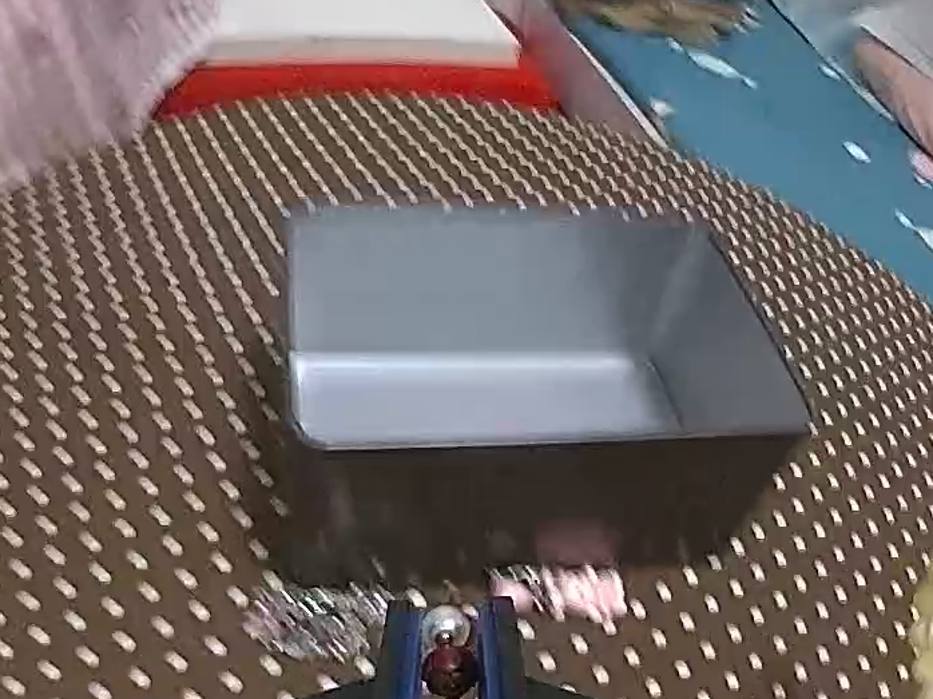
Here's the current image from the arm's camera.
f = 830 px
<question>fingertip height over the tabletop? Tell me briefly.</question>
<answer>To bring its tips level with the tabletop, the hand must descend 9.9 centimeters.</answer>
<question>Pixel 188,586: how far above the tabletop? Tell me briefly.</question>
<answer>Pixel 188,586 is 0.0 centimeters above the tabletop.</answer>
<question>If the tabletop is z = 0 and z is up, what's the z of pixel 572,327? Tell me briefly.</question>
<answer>Pixel 572,327 is 1.9 centimeters above the tabletop.</answer>
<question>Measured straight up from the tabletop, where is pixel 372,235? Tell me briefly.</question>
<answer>Pixel 372,235 is 5.9 centimeters above the tabletop.</answer>
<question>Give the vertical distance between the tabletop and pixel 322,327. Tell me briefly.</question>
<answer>Relative to the tabletop, the height of pixel 322,327 is 1.8 centimeters.</answer>
